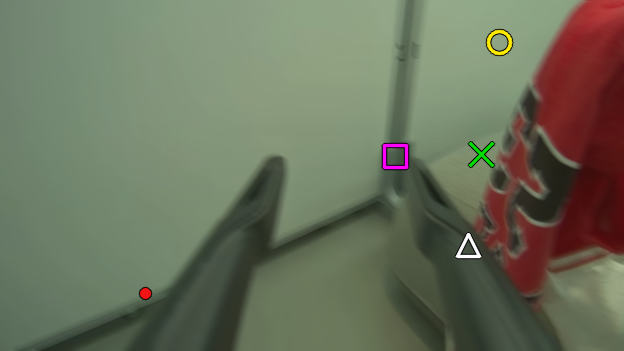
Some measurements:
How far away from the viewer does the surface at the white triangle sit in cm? 7.0 centimetres
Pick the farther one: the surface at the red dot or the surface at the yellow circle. the surface at the yellow circle
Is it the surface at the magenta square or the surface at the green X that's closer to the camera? the surface at the green X
